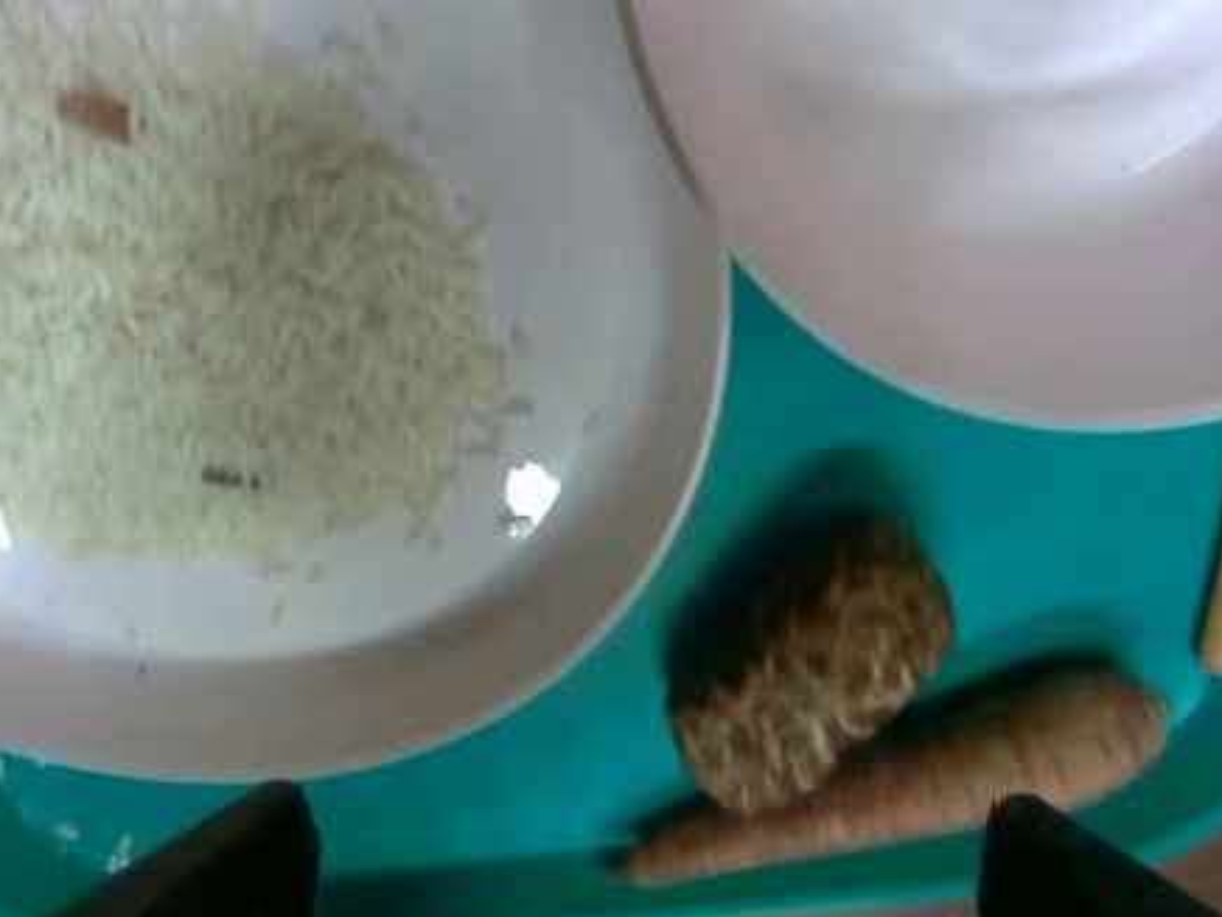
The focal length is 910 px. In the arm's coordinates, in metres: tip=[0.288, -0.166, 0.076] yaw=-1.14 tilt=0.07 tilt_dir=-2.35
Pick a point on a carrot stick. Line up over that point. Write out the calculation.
Carrot stick: at (903, 786)
Where the gripper would land: (638, 500)
Gap right in the picture ≈ 0.056 m
Gap up in the picture ≈ -0.069 m
Picture right, in the arm's axes = (cos(yaw), sin(yaw)) = (cos(-1.14), sin(-1.14)) = (0.418, -0.909)
Picture up, in the arm's axes = (-sin(yaw), cos(yaw)) = (0.909, 0.418)
Move = gap right × picture right + gap up × picture up = 0.056 × (0.418, -0.909) + (-0.069) × (0.909, 0.418) = (-0.039, -0.080) m
Target = tip + move = (0.288, -0.166) + (-0.039, -0.080) = (0.249, -0.246) m
Length of the move = √((-0.039)² + (-0.080)²) = 0.089 m
Already lined up (within 0.02 m)? 0.089 ≥ 0.02, so no
